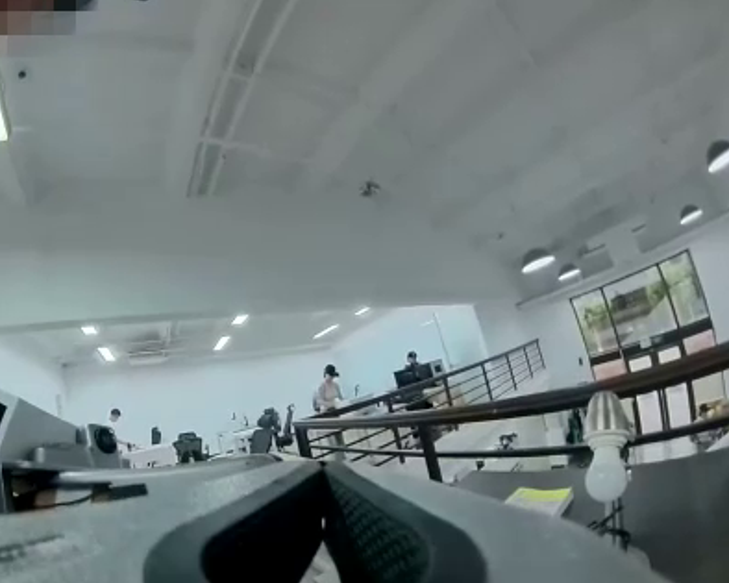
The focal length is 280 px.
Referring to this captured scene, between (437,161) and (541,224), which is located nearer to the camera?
(437,161)

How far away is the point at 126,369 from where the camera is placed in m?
4.521

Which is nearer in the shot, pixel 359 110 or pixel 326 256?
pixel 359 110

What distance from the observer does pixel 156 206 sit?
2240 millimetres

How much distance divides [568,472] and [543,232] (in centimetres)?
628.5

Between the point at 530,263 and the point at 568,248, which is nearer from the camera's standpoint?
the point at 530,263

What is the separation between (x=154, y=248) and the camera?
2.162 meters

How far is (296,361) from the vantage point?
262.42 inches

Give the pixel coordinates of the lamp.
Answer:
(602, 445)

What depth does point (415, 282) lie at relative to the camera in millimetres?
4194

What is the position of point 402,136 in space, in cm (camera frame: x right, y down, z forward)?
(46.1, -177.9, 303.6)

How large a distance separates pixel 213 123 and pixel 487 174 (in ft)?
12.141

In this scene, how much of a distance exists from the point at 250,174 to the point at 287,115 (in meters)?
0.780

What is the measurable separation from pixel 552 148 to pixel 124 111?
5.097 m

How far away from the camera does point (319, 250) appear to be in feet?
10.754

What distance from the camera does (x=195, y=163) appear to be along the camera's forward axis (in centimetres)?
213.8

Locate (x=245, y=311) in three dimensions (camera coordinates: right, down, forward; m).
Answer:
(-1.192, 0.193, 2.619)

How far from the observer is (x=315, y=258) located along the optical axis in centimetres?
322.8
